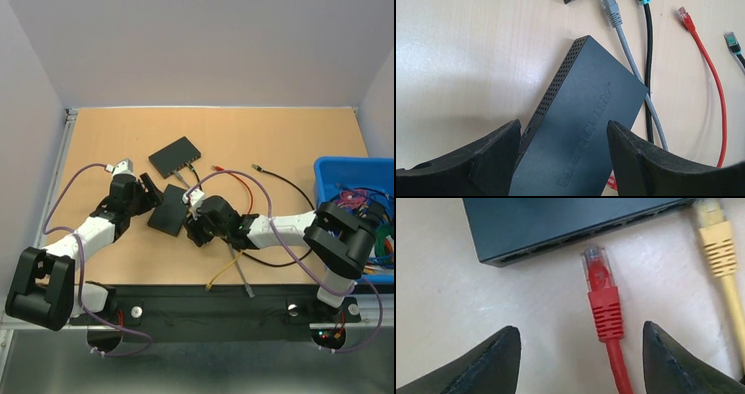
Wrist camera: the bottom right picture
Question: How far ahead along the tool axis is the yellow plug at 711,225 from the TCP? (Unit: centimetres) A rough figure will do.
Answer: Approx. 5 centimeters

Question: How far ahead along the tool axis is the red plug at 601,291 from the TCP? (Unit: centimetres) A rough figure will do.
Answer: Approx. 3 centimeters

Question: How far across, left or right, is the yellow plug at 711,225 from the jaws? (Unit: centimetres) A rough figure will do.
Answer: 6 centimeters right

